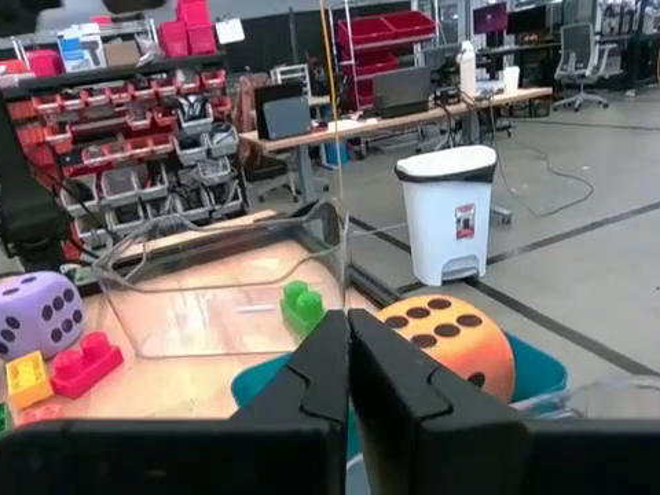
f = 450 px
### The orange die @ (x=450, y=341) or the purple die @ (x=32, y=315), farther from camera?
The purple die lies farther out.

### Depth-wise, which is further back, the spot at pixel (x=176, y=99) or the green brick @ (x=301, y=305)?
The spot at pixel (x=176, y=99), I'd say.

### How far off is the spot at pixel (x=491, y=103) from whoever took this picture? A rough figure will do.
Somewhere near 255 centimeters.

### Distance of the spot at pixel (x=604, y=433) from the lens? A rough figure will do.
That's 4 centimeters.

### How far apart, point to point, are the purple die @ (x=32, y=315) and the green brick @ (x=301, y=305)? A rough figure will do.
Approximately 29 centimeters.

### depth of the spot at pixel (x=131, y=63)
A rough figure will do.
It's about 195 centimeters away.

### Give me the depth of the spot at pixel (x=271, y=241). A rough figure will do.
Close to 71 centimeters.

